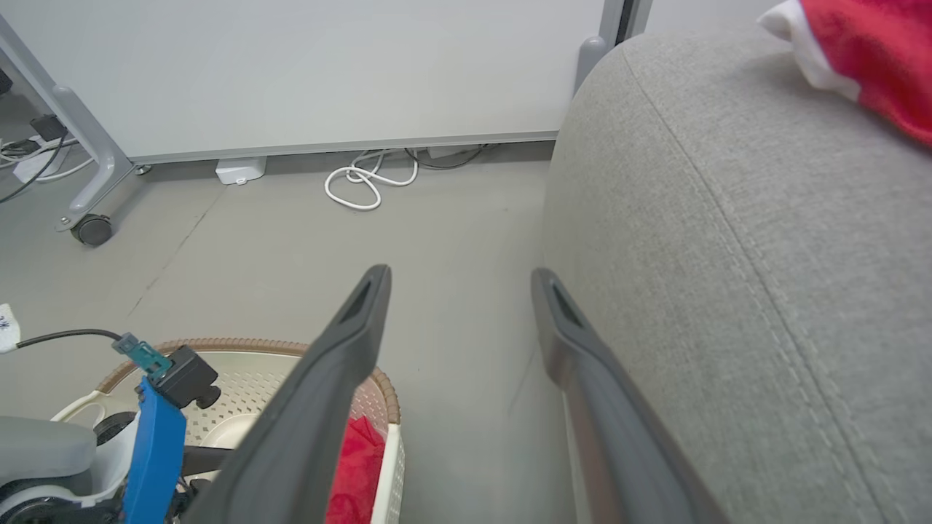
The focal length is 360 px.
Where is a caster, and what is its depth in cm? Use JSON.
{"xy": [91, 229], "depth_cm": 64.3}
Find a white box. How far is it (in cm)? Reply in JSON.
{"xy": [241, 169], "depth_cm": 74.8}
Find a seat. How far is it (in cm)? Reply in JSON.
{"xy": [728, 219], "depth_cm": 14.9}
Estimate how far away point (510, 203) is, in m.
0.666
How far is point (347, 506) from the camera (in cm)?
29.9
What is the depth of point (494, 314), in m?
0.516
